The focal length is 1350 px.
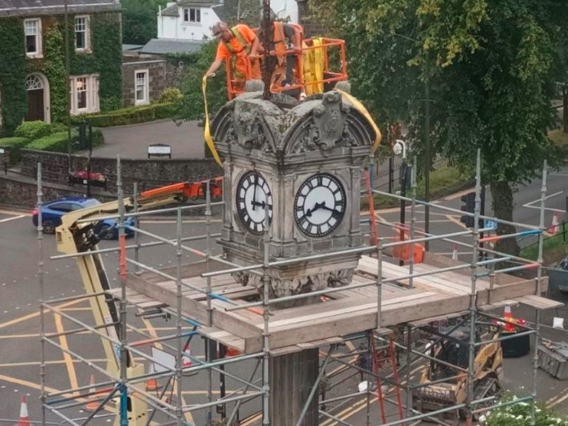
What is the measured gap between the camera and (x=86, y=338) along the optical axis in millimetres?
35543

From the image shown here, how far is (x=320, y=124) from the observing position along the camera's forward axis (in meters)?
18.5

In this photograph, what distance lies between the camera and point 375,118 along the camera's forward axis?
1594 inches

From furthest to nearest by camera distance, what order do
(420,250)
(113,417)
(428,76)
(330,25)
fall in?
(330,25), (428,76), (113,417), (420,250)

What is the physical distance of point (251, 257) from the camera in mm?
19167

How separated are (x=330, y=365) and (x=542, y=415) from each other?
10109 millimetres

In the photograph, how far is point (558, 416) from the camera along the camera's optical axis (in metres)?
24.5

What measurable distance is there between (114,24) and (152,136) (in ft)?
21.1

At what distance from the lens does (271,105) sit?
18.7 meters

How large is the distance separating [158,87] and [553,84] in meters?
34.9

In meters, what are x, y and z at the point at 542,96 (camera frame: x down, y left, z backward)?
(-3.32, -7.37, -38.57)

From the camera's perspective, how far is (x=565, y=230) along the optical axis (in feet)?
146

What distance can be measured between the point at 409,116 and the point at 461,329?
930cm

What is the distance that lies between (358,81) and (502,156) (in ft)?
15.9

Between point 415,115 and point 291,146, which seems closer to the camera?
point 291,146

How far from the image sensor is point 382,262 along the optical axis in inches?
845

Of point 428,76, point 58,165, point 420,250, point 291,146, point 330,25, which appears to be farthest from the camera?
point 58,165

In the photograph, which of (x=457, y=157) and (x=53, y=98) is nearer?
(x=457, y=157)

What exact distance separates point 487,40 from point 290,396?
792 inches

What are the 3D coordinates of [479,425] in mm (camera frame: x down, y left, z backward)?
(3939, -3629, -25048)

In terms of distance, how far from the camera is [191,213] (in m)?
49.5

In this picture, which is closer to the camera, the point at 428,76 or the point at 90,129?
the point at 428,76

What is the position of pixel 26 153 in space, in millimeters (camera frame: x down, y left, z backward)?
(-2376, 10227, -53462)
